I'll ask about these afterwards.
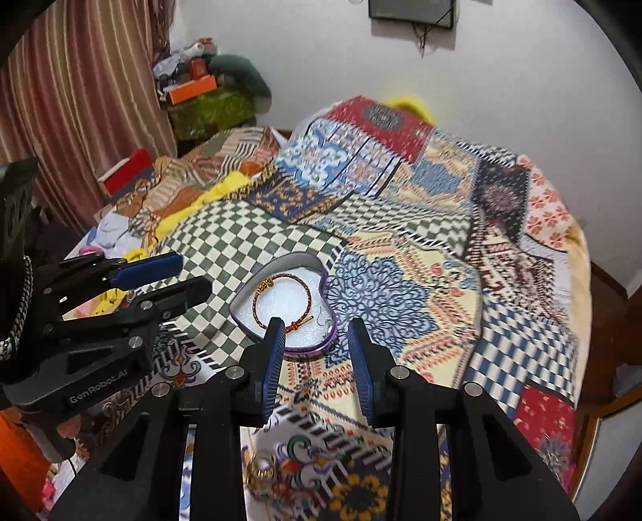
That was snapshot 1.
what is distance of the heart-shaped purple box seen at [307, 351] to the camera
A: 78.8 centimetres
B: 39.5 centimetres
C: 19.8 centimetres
C: 19.8 centimetres
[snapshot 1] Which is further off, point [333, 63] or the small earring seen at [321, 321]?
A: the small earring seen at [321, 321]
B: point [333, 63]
B: point [333, 63]
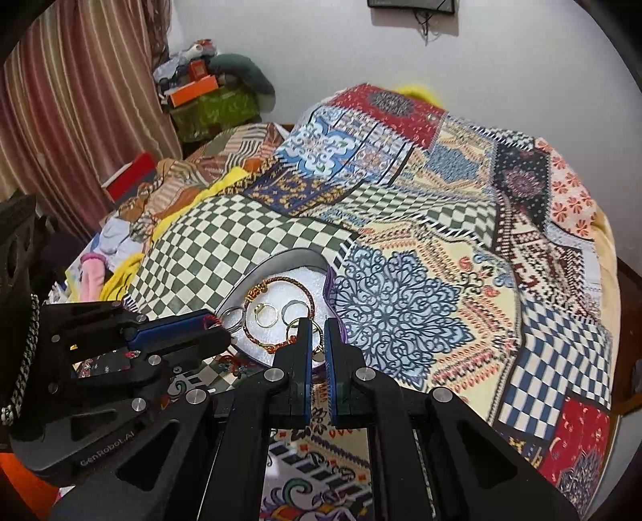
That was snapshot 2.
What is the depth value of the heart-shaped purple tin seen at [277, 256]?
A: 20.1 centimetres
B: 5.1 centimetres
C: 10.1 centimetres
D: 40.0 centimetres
A: 20.1 centimetres
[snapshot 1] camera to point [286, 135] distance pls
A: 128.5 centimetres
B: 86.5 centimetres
B: 86.5 centimetres
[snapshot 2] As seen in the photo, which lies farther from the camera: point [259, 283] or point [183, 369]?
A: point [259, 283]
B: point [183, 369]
A: point [259, 283]
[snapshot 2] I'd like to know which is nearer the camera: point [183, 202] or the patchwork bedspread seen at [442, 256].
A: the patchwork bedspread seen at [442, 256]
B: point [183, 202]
A: the patchwork bedspread seen at [442, 256]
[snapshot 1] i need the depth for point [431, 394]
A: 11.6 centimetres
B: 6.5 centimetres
B: 6.5 centimetres
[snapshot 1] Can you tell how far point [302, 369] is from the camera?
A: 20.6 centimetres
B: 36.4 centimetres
A: 20.6 centimetres
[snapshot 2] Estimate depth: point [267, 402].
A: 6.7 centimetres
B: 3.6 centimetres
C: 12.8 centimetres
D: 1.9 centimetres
A: 6.7 centimetres
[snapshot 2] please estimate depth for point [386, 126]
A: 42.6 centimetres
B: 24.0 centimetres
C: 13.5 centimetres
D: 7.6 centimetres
A: 42.6 centimetres
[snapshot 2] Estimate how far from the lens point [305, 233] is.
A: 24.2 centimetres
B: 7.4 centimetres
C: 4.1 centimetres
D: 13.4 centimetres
A: 24.2 centimetres
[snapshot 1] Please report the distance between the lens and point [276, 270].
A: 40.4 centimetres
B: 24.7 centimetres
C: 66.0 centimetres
B: 24.7 centimetres
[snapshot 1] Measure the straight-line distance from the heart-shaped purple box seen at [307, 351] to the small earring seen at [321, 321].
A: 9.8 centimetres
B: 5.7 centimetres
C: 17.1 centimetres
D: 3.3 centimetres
D: 3.3 centimetres
